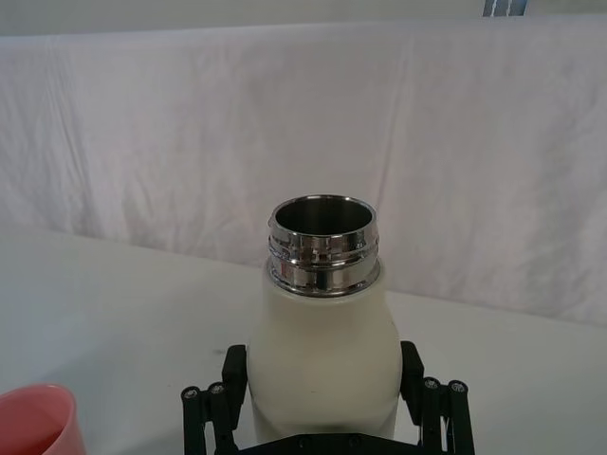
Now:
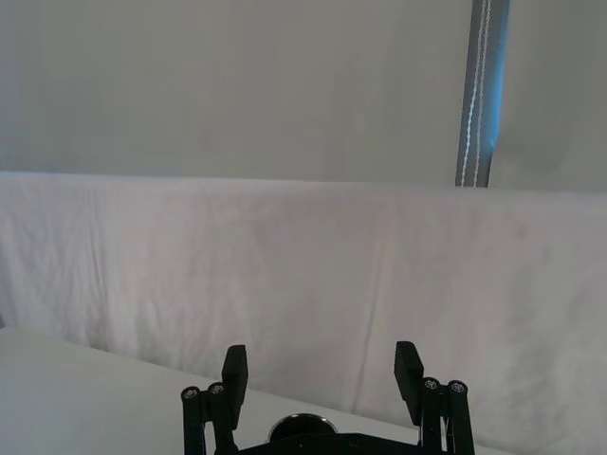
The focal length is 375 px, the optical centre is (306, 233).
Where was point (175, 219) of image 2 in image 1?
[156, 82]
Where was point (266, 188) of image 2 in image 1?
[260, 34]
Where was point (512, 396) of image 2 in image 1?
[531, 263]
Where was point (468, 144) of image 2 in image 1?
out of view
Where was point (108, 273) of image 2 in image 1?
[87, 155]
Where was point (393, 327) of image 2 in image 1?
[406, 194]
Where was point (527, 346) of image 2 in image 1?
[555, 207]
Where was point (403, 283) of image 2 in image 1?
[421, 142]
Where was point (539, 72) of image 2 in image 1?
out of view
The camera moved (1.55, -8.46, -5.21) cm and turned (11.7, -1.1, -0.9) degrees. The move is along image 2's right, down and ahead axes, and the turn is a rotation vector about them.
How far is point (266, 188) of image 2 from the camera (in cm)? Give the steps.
Same point in image 1: (260, 34)
Lens distortion: small
With the camera's turn undone = (260, 34) rotated by (-11.7, 1.1, 0.9) degrees = (273, 123)
Disparity in y = 123 - 188 = -65 px
Pixels from centre = 123 - 233 = -110 px
Depth = (focal length * move down - pixels from centre * move ahead) / disparity = (375 * (-8.46) - (-110) * (-5.21)) / (-65) = (-3172.5 - 573.1) / (-65) = -3745.6 / (-65) = 57.6 cm
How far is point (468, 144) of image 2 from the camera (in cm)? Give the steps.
Same point in image 1: out of view, so can't triangulate
Depth ~ 64.4 cm
